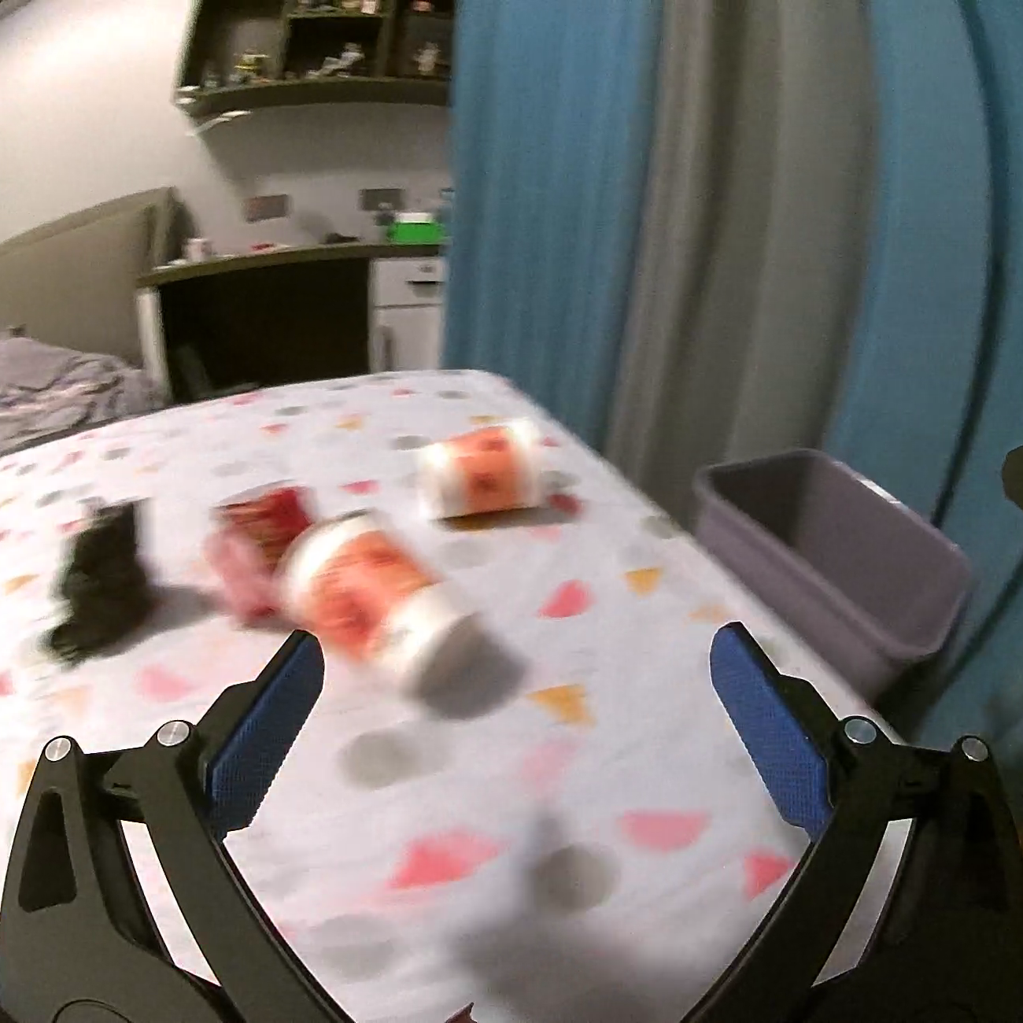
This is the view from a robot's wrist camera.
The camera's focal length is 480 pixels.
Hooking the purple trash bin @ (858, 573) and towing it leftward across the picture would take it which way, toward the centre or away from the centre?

toward the centre

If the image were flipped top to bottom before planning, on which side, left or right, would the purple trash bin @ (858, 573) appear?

right

